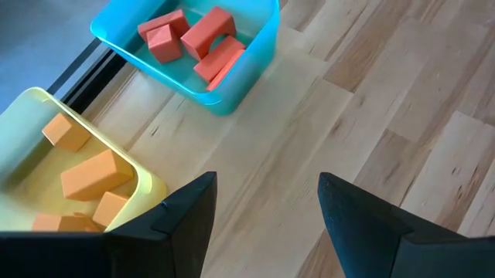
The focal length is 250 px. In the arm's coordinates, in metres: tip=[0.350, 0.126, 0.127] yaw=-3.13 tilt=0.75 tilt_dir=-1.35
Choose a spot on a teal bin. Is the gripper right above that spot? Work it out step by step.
Teal bin: at (251, 66)
Going straight down, the gripper lands at: (288, 215)
Gap right in the image ≈ -0.026 m
Gap up in the image ≈ 0.142 m
Image right, in the arm's axes = (cos(yaw), sin(yaw)) = (cos(-3.13), sin(-3.13)) = (-1.000, -0.012)
Image up, in the arm's axes = (-sin(yaw), cos(yaw)) = (0.012, -1.000)
Move = gap right × image right + gap up × image up = -0.026 × (-1.000, -0.012) + 0.142 × (0.012, -1.000) = (0.028, -0.142) m
New position = tip + move = (0.350, 0.126) + (0.028, -0.142) = (0.378, -0.016) m
Length of the move = √(0.028² + (-0.142)²) = 0.145 m
Lined up (within 0.02 m)? 0.145 ≥ 0.02, so no
